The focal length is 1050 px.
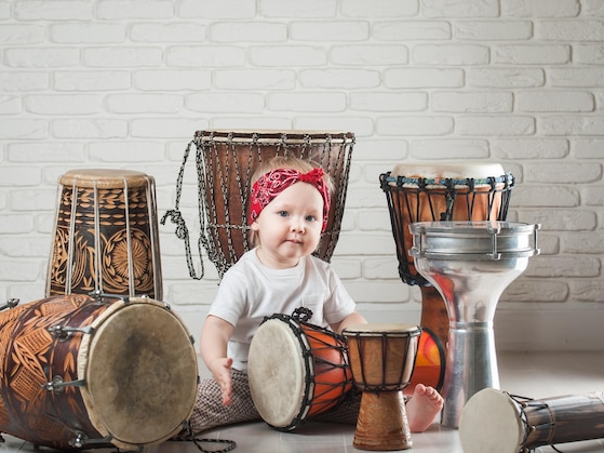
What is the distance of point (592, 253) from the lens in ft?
12.9

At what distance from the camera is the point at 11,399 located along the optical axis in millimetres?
2413

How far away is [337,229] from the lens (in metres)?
3.42

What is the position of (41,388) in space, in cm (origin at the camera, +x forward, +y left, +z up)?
(235, 59, -37)

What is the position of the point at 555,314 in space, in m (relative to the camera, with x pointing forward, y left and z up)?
(3.93, -0.95, -0.33)

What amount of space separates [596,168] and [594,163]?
0.02 meters

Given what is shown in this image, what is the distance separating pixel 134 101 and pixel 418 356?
1495mm

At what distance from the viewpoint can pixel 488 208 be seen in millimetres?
3209

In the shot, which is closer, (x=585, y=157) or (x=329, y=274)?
(x=329, y=274)

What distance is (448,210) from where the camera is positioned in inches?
125

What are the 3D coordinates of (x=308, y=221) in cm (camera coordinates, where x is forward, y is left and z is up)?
(299, -2, 2)

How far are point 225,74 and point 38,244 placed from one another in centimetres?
93

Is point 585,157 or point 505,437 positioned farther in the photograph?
point 585,157

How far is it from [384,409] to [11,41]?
208cm

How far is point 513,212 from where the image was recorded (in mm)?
3887

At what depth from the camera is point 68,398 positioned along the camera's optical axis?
7.59 feet

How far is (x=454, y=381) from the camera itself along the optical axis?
113 inches

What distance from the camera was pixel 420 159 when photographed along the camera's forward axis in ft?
12.6

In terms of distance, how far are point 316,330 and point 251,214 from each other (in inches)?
21.4

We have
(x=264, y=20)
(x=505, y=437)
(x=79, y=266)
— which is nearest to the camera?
(x=505, y=437)

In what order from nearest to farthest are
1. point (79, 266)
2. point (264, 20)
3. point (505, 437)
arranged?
point (505, 437), point (79, 266), point (264, 20)

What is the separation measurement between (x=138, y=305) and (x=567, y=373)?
1.73 m

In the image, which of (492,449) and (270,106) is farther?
(270,106)
